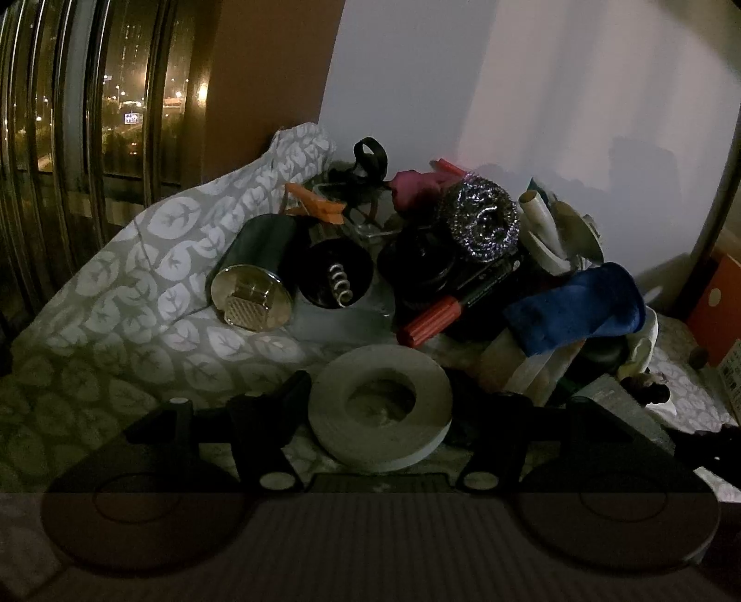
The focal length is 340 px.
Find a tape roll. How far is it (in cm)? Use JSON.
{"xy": [382, 402], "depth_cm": 13.4}
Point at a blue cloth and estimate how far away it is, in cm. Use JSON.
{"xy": [600, 302], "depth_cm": 16.0}
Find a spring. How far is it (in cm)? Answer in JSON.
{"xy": [338, 279], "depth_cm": 14.4}
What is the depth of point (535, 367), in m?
0.145
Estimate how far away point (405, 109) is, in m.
0.258
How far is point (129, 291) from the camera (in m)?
0.124
